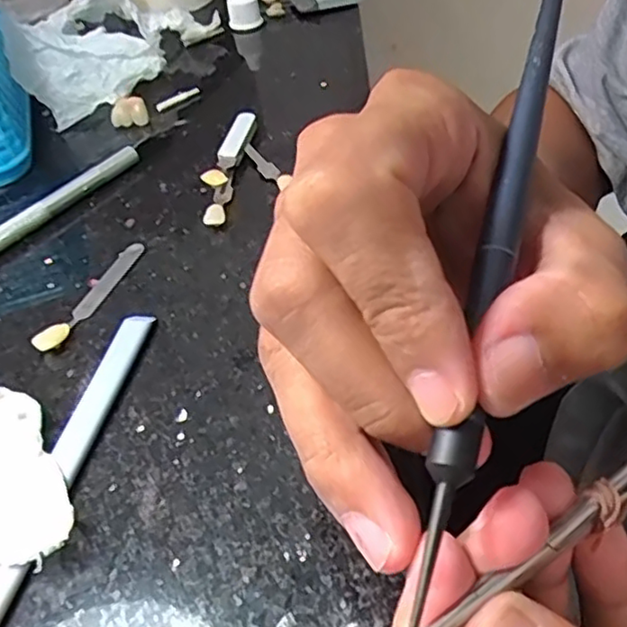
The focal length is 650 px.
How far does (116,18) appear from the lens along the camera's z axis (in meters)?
0.420

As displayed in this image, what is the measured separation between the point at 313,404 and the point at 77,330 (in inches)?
4.76

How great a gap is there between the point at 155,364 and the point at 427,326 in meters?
0.120

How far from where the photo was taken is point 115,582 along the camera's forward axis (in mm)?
158

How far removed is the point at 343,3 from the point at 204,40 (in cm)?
8.6

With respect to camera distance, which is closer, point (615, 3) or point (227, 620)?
point (227, 620)

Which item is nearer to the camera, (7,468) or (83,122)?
(7,468)

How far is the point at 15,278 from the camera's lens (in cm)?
24.6

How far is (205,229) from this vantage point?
0.816 ft

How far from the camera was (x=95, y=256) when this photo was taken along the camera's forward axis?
25.0 cm

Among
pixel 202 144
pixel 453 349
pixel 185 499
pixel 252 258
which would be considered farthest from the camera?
pixel 202 144

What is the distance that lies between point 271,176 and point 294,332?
0.160 meters

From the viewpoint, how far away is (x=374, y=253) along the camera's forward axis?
0.107 meters

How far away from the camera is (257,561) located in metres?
0.157

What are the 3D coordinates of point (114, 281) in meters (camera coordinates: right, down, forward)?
(-0.070, -0.011, 0.235)

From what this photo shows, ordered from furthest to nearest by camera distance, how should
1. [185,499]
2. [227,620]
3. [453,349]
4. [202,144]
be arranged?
[202,144] → [185,499] → [227,620] → [453,349]

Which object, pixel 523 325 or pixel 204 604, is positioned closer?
pixel 523 325

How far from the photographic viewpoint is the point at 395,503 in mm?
120

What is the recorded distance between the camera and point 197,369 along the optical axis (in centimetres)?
20.2

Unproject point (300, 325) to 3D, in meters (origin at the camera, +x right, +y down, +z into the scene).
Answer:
(-0.002, 0.002, 0.119)

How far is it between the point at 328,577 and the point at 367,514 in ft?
0.133

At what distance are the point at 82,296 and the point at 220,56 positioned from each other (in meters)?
0.204

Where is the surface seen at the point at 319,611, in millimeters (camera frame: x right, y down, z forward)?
(1, 67, 147)
